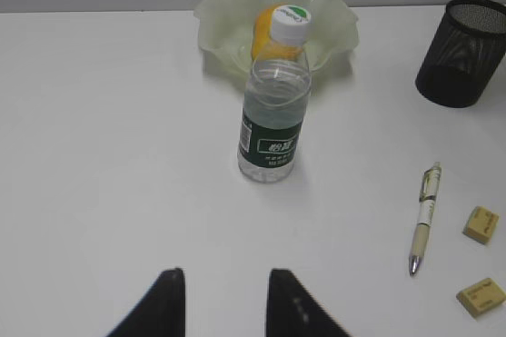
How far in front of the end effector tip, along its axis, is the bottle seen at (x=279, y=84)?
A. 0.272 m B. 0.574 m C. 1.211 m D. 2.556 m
A
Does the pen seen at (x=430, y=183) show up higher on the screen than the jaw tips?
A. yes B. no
A
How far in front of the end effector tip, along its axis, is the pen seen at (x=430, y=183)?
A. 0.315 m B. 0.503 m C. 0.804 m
A
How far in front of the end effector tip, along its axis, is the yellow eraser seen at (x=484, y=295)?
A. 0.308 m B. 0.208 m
B
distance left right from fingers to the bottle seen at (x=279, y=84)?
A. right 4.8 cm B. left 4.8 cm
A
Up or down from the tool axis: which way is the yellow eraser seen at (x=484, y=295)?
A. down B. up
A
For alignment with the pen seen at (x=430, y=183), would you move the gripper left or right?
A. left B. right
B
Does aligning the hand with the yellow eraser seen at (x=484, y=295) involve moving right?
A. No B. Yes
B
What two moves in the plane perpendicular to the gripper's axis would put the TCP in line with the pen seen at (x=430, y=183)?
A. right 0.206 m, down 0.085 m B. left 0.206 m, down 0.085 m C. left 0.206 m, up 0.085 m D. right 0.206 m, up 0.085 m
A
